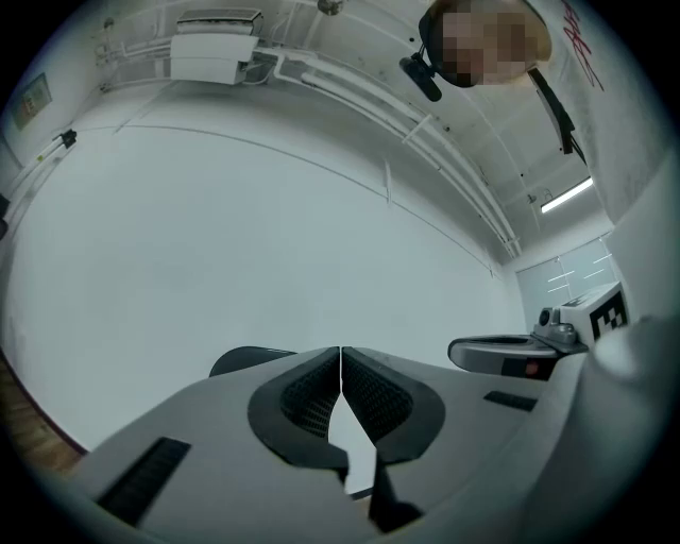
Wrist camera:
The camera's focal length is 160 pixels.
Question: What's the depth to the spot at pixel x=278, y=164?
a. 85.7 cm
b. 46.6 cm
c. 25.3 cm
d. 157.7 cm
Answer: a. 85.7 cm

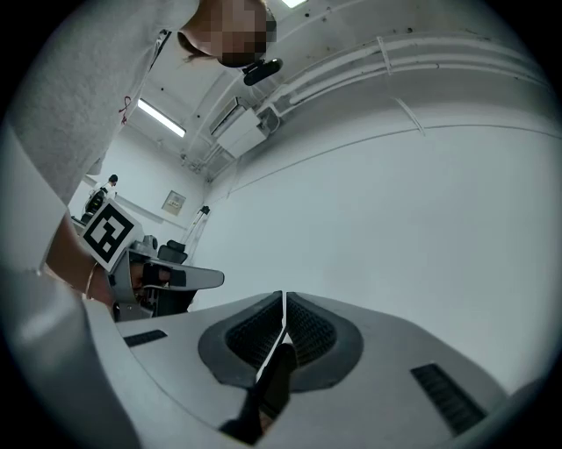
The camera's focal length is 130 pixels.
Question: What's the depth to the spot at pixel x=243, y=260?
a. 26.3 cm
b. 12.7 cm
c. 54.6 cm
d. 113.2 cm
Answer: d. 113.2 cm

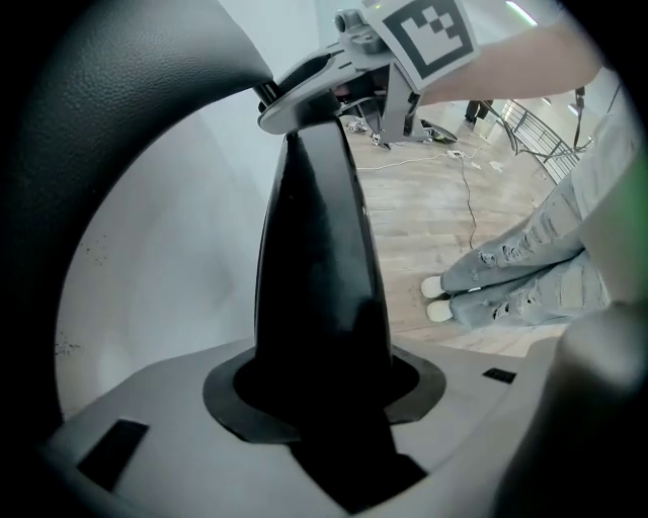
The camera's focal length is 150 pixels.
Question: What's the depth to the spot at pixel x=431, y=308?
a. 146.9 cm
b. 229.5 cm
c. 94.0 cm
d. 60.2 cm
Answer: d. 60.2 cm

